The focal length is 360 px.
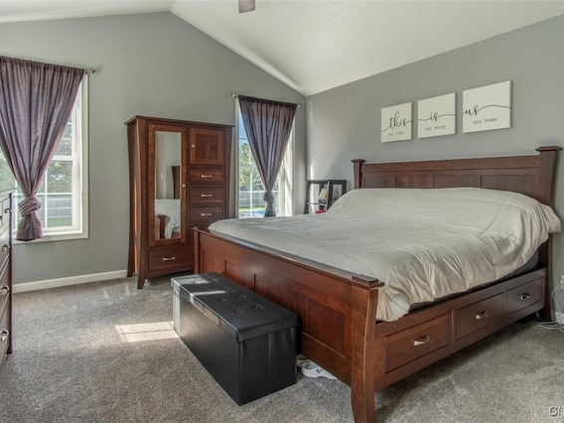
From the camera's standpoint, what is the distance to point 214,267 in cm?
285

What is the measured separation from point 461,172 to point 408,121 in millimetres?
813

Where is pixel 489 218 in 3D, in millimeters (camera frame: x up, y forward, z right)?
(-53, 2594, 1470)

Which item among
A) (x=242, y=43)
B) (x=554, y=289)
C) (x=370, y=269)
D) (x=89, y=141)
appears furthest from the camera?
(x=242, y=43)

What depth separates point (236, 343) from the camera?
5.47 feet

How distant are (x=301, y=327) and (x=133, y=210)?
2.65 m

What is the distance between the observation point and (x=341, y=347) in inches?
66.2

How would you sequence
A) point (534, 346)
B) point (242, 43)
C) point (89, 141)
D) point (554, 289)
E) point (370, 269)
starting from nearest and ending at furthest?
point (370, 269), point (534, 346), point (554, 289), point (89, 141), point (242, 43)

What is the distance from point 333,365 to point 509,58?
114 inches

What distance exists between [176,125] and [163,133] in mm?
154

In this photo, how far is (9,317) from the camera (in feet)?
7.05

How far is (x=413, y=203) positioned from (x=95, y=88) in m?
3.32

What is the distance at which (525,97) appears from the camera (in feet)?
9.63

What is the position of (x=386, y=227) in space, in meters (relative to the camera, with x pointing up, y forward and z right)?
(-0.12, 2.62, 0.76)

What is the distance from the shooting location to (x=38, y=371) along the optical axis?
1957 mm

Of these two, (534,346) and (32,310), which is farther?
(32,310)

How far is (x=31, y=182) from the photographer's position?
3272 mm

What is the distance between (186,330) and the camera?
2298 millimetres

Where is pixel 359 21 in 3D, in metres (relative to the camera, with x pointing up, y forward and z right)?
(1.80, 3.41, 0.73)

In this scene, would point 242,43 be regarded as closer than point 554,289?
No

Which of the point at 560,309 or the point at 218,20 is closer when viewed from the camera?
the point at 560,309

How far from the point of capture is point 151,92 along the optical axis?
156 inches

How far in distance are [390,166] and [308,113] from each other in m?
1.75
